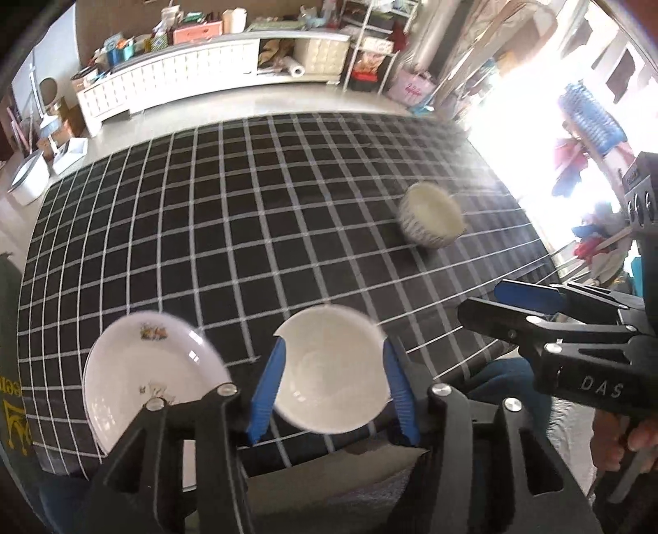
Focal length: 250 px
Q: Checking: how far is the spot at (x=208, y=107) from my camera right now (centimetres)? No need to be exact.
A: about 108 centimetres
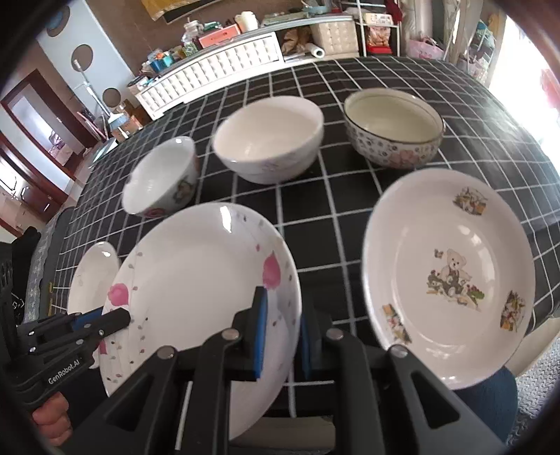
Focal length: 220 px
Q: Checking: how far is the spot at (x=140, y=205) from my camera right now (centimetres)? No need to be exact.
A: about 23 centimetres
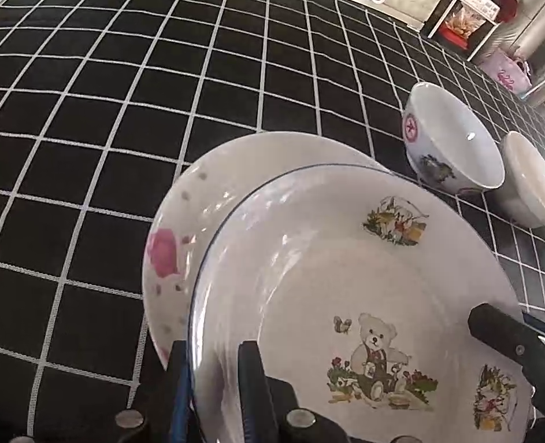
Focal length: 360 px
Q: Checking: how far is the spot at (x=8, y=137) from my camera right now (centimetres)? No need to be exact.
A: about 19 centimetres
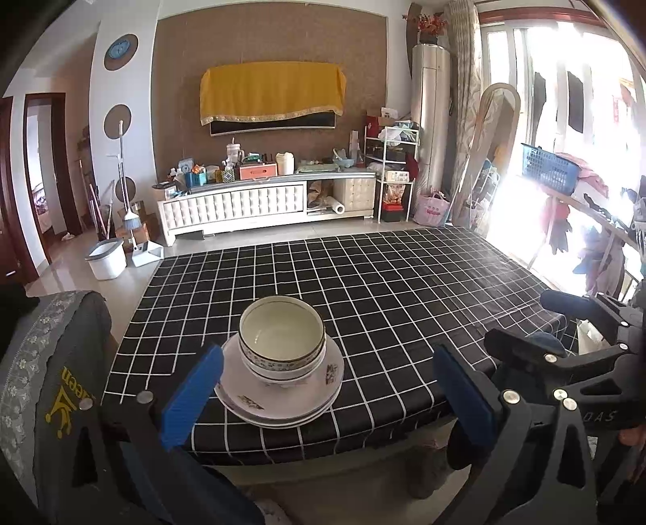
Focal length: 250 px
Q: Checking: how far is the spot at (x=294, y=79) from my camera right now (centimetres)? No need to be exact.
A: about 153 centimetres
